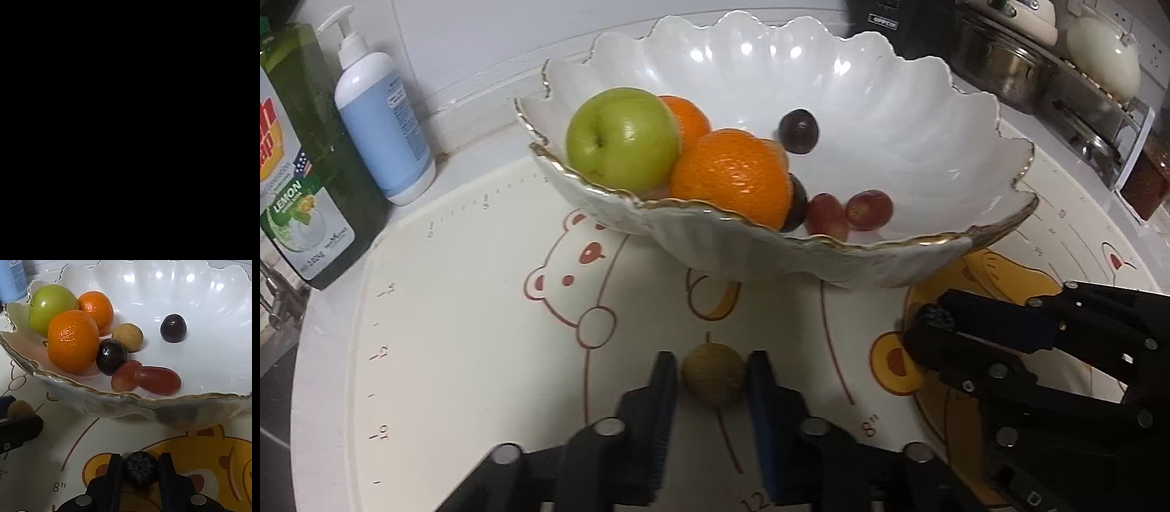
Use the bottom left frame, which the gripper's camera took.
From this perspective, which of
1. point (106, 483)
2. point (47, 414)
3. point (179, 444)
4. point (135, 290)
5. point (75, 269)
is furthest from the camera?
point (135, 290)

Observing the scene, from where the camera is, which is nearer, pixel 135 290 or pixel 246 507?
pixel 246 507

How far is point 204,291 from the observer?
248mm

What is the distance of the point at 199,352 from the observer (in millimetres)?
195

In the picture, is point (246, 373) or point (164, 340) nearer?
point (246, 373)

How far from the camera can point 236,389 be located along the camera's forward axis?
0.15m

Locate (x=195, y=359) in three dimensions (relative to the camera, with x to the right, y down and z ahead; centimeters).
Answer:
(6.4, -2.6, 18.9)

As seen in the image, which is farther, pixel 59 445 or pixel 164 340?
pixel 164 340

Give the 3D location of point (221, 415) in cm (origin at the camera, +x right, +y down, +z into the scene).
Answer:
(4.2, 1.3, 8.7)

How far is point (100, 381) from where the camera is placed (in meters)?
0.16

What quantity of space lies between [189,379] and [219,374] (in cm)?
2.8

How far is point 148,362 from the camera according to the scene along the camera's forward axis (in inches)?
7.29

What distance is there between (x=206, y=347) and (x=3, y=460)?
0.21m

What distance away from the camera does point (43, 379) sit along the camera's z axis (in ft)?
0.28

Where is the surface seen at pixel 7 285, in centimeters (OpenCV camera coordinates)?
(-21.2, -18.1, 30.5)

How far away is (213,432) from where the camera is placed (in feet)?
0.45

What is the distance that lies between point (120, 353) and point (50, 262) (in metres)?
0.32

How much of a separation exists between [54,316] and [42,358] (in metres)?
0.04

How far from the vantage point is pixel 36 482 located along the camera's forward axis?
4.75 inches

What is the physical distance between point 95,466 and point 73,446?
0.074ft

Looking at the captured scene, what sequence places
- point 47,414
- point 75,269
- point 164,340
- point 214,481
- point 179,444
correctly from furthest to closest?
point 75,269 > point 164,340 > point 47,414 > point 179,444 > point 214,481

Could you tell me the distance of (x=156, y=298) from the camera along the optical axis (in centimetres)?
26.8

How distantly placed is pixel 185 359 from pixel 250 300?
12.6 cm
